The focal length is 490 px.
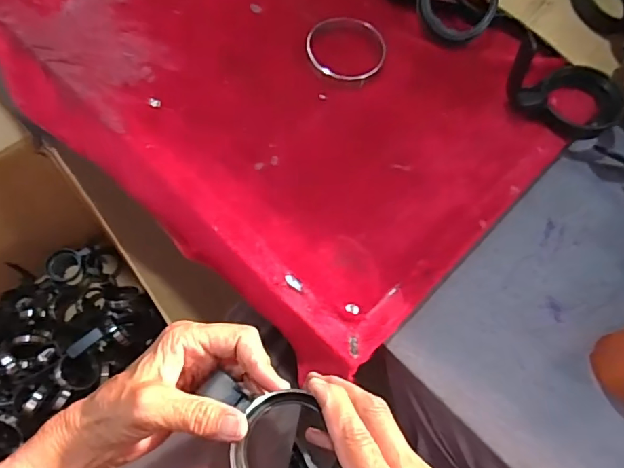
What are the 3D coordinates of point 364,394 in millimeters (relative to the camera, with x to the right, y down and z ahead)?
(31, 96, 289)

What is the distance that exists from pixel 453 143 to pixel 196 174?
8.95 inches

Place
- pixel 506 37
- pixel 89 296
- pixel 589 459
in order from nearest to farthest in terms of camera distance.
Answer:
pixel 589 459 < pixel 506 37 < pixel 89 296

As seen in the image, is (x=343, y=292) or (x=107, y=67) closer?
(x=343, y=292)

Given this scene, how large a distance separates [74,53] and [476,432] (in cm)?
45.1

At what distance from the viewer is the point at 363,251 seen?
1.275 ft

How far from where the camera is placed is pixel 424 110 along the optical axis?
455mm

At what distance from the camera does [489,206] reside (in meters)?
0.417

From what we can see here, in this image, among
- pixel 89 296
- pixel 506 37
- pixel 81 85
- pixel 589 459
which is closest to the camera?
pixel 589 459

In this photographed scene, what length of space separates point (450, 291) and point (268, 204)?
162 mm

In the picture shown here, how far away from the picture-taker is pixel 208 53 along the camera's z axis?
1.469ft

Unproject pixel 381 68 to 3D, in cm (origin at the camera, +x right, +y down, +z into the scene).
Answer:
(6.3, -14.9, 45.8)

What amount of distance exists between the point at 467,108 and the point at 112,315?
0.803 m

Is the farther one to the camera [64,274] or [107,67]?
[64,274]

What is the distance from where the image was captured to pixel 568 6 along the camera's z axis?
492 mm

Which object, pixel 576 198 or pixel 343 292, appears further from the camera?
pixel 576 198

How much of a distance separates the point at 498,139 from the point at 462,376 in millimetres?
215

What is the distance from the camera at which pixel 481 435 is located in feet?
1.177

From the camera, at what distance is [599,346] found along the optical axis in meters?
0.381

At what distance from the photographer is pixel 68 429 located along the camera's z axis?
0.295 metres

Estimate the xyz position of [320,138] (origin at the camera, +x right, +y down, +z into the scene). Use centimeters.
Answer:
(0.7, -8.1, 42.6)

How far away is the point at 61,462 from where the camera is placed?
292mm

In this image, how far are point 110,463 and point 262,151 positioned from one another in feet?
0.848
